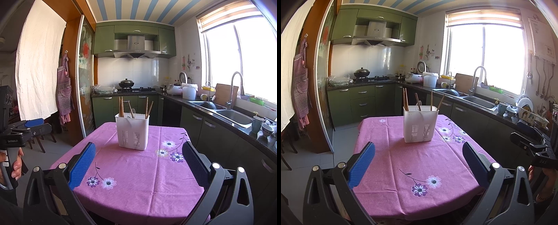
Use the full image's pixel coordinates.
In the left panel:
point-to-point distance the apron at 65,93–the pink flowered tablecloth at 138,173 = 141 cm
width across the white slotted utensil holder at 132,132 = 14 cm
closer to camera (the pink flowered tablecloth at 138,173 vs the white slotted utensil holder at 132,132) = The pink flowered tablecloth
